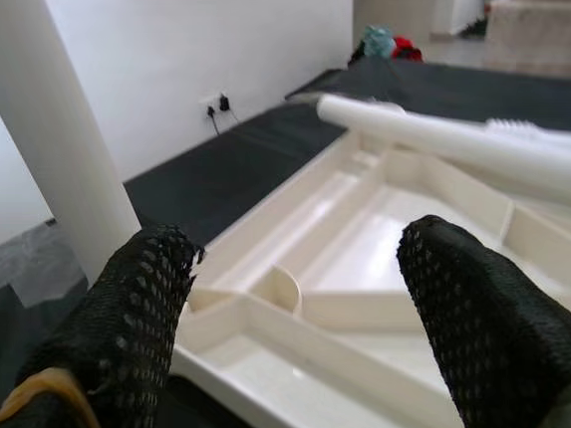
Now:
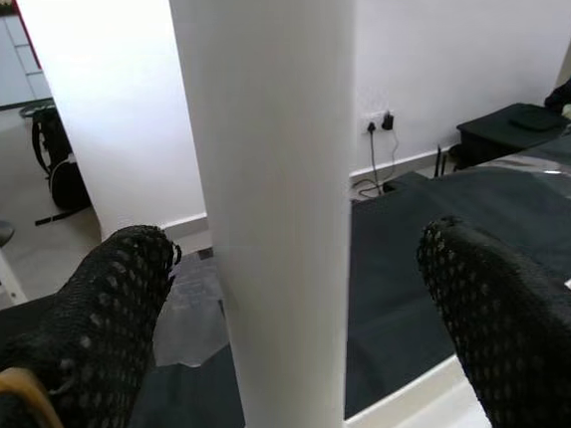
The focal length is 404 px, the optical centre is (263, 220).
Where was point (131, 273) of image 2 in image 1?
on the gripper
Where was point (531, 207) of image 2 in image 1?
[309, 128]
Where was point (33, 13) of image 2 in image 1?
out of view
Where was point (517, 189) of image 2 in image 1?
[300, 119]
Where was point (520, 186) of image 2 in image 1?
[302, 117]
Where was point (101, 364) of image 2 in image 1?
on the gripper
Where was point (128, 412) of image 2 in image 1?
on the gripper
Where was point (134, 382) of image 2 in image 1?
on the gripper
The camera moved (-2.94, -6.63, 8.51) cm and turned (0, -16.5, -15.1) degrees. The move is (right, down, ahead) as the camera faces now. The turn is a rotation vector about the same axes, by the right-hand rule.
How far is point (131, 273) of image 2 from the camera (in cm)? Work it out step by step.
Same point in image 1: it moves with the camera, so can't triangulate
Depth by eye ≈ 7.9 cm
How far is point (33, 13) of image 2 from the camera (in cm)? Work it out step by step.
Same point in image 1: out of view, so can't triangulate
Depth by eye ≈ 96.7 cm
